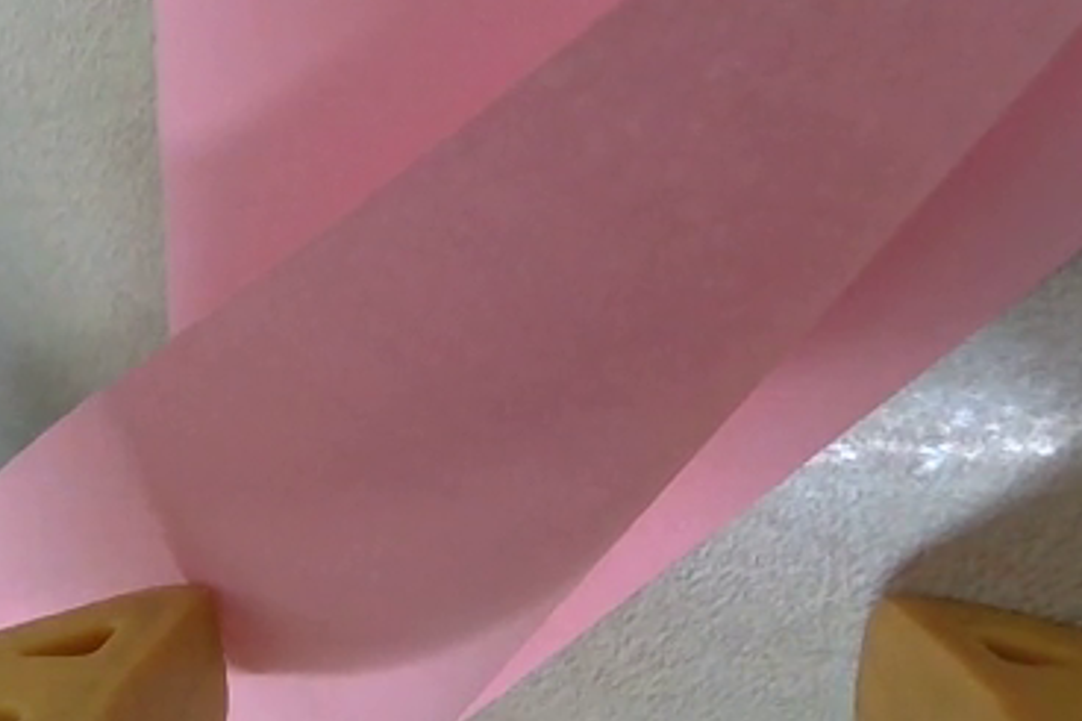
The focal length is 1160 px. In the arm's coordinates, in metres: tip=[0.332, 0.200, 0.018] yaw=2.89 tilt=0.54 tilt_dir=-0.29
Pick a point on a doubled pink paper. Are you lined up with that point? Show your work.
Doubled pink paper: at (418, 425)
Where the gripper would land: (554, 637)
Error right in the picture ~ -0.009 m
Error up in the picture ~ 0.020 m
Picture right, in the arm's axes = (cos(yaw), sin(yaw)) = (cos(2.89), sin(2.89)) = (-0.969, 0.249)
Picture up, in the arm's axes = (-sin(yaw), cos(yaw)) = (-0.249, -0.969)
Move = error right * picture right + error up * picture up = -0.009 * (-0.969, 0.249) + 0.020 * (-0.249, -0.969) = (0.004, -0.022) m
Goal = tip + move = (0.332, 0.200) + (0.004, -0.022) = (0.336, 0.178) m
Distance to move = sqrt(0.004**2 + (-0.022)**2) = 0.022 m
Lined up (within 0.02 m)? 0.022 >= 0.02, so no
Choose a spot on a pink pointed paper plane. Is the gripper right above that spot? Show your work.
Pink pointed paper plane: at (648, 66)
Where the gripper would land: (554, 637)
Error right in the picture ~ 0.005 m
Error up in the picture ~ 0.049 m
Picture right, in the arm's axes = (cos(yaw), sin(yaw)) = (cos(2.89), sin(2.89)) = (-0.969, 0.249)
Picture up, in the arm's axes = (-sin(yaw), cos(yaw)) = (-0.249, -0.969)
Move = error right * picture right + error up * picture up = 0.005 * (-0.969, 0.249) + 0.049 * (-0.249, -0.969) = (-0.017, -0.046) m
Goal = tip + move = (0.332, 0.200) + (-0.017, -0.046) = (0.315, 0.154) m
Distance to move = sqrt((-0.017)**2 + (-0.046)**2) = 0.049 m
Lined up (within 0.02 m)? 0.049 >= 0.02, so no
